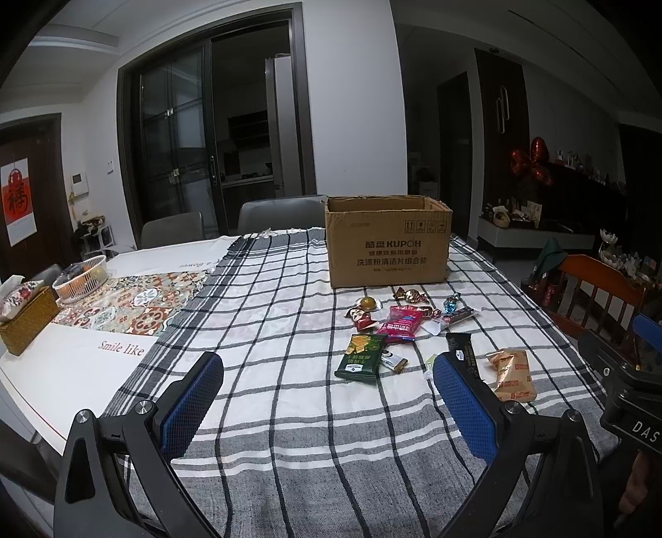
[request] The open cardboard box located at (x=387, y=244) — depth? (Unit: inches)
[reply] 17.6 inches or so.
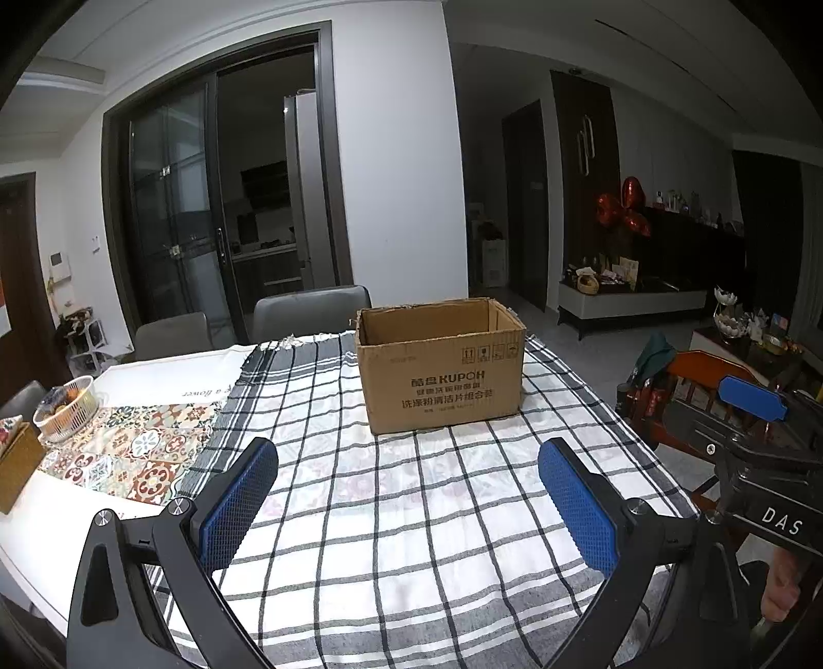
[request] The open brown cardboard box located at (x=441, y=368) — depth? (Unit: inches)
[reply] 16.7 inches or so.
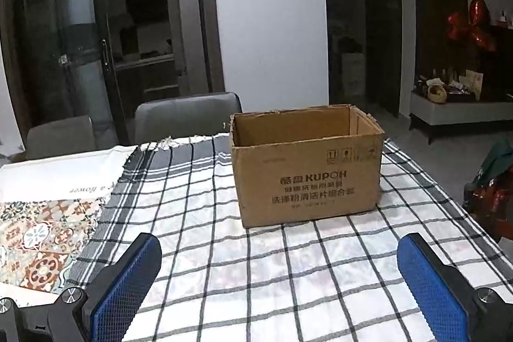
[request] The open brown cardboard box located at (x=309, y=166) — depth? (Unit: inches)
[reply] 16.6 inches or so.
